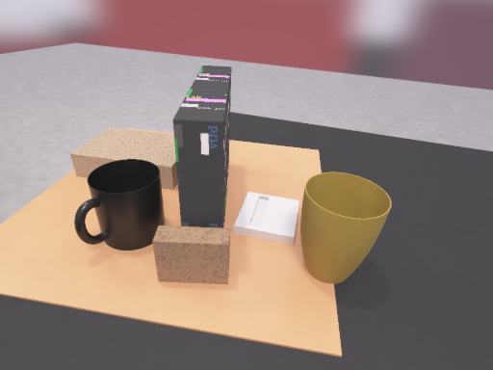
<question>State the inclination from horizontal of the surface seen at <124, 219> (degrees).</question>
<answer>90°</answer>
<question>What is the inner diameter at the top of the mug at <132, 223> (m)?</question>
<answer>0.074 m</answer>
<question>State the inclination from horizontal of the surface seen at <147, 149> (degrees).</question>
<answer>0°</answer>
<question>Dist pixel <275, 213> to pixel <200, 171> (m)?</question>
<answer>0.156 m</answer>
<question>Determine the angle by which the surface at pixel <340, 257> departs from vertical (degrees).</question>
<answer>8°</answer>
